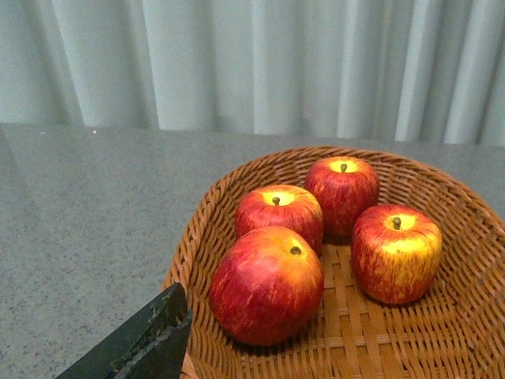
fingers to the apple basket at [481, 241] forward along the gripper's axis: 17.4 centimeters
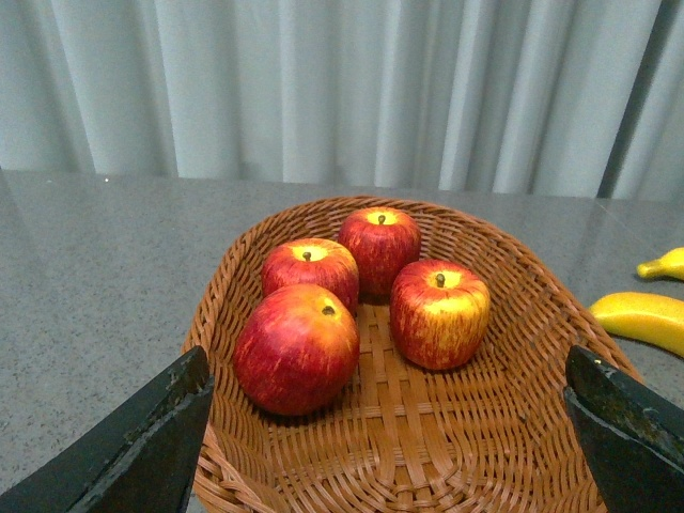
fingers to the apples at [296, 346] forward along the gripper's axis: 9.3 centimeters
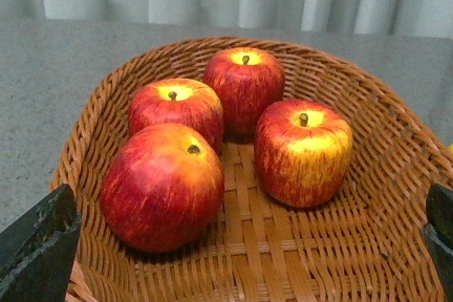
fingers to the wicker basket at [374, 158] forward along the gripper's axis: 17.5 centimeters
